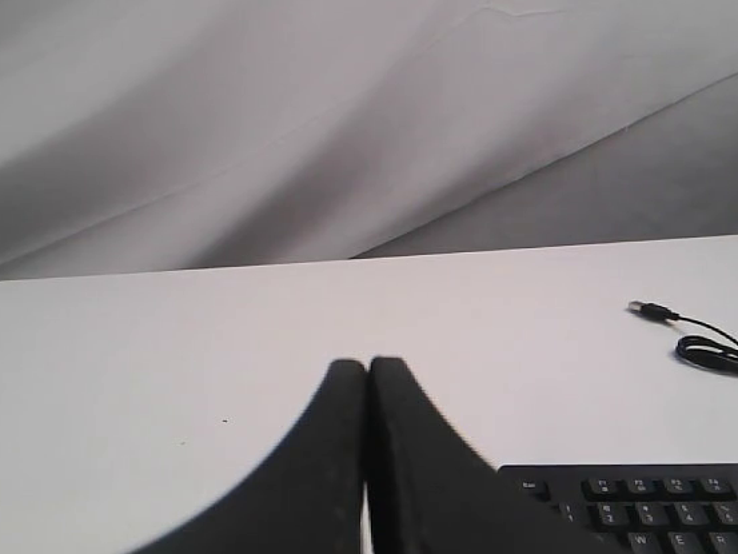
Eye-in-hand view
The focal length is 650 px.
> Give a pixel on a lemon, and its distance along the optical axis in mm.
No lemon in view, so I can't say.
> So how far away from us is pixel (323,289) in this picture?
about 572 mm
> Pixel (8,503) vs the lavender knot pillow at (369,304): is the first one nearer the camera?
I can't spot any lavender knot pillow.
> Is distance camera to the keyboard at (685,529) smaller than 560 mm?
yes
